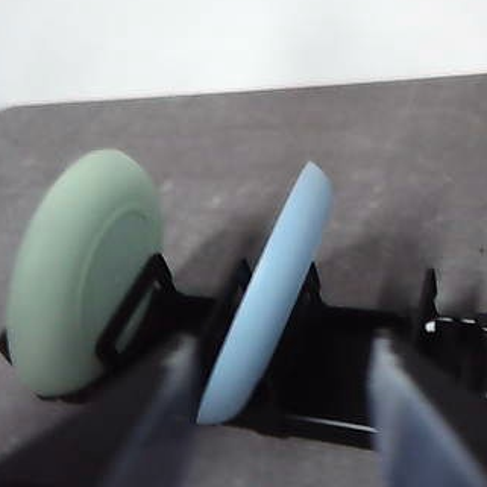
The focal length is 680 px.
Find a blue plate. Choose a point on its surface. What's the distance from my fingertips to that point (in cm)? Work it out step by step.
Where the fingertips would meet: at (284, 349), depth ~ 13.4 cm
Blue plate: at (270, 295), depth ~ 39.5 cm
Forward = object depth - fingertip depth = 39.5 - 13.4 = 26.1 cm
Right of the fingertips ~ -0.8 cm
Down from the fingertips ~ 1.9 cm
Total distance = sqrt(forward**2 + right**2 + down**2) = sqrt(26.1**2 + (-0.8)**2 + 1.9**2) = 26.2 cm
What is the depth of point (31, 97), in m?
1.062
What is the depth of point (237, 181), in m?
0.767
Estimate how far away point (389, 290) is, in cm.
58.7
